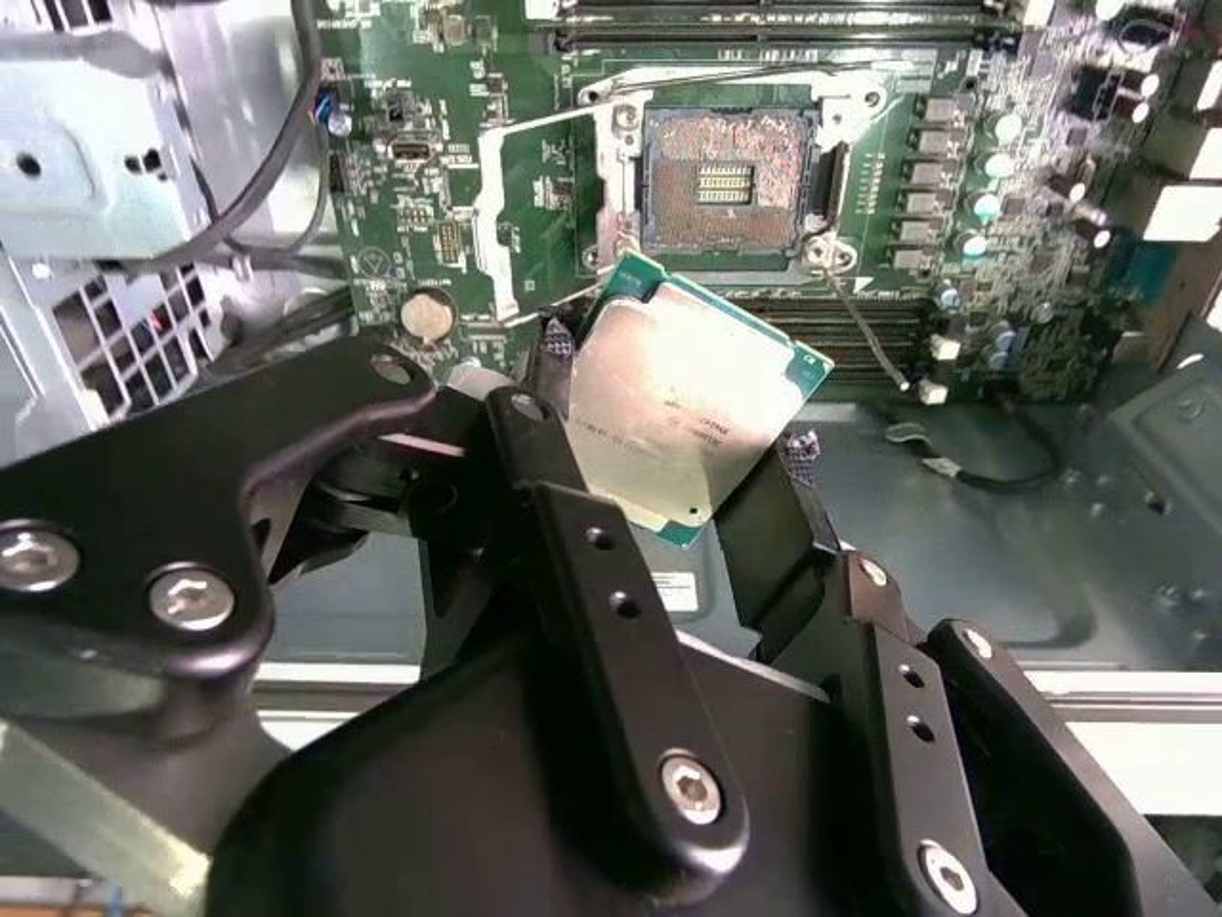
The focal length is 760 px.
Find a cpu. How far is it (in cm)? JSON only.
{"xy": [699, 402], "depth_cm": 14.4}
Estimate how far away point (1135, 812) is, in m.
0.089
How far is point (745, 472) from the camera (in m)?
0.153
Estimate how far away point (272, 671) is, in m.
0.201
